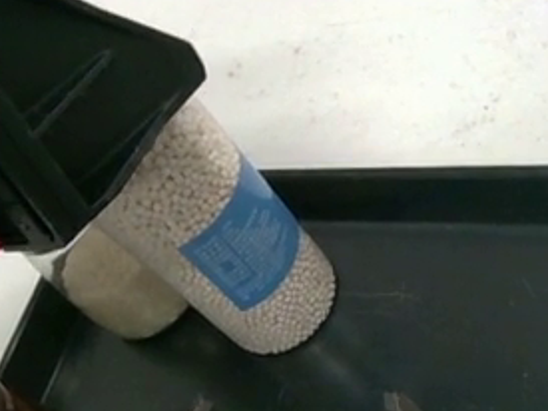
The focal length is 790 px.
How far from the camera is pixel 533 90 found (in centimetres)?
37.3

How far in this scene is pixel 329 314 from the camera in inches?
13.95

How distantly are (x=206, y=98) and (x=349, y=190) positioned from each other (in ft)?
0.508

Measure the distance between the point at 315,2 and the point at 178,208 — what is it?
24.6 centimetres

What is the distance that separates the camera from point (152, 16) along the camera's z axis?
22.52 inches

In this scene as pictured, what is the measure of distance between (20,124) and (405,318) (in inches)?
7.89

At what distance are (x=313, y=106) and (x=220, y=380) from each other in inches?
6.39

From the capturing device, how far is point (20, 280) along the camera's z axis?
47.8cm

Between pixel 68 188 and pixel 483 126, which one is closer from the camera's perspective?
pixel 68 188

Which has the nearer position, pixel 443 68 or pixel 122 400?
pixel 122 400

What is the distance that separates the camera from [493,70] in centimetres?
39.3

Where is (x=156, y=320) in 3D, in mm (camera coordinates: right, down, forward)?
(-57, 57, 386)

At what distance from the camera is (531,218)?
32.8cm

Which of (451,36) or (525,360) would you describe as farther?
(451,36)

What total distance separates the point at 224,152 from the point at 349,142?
13.0 cm

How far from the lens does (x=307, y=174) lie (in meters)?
0.378

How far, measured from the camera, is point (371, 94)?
0.424 metres

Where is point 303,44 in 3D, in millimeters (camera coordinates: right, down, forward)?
(18, -92, 475)

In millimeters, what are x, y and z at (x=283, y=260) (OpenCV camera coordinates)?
(4, 23, 322)

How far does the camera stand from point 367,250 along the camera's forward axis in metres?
0.365

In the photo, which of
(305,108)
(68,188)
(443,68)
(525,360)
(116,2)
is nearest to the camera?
(68,188)

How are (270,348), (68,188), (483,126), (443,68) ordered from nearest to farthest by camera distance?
(68,188), (270,348), (483,126), (443,68)

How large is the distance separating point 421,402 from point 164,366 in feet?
0.449
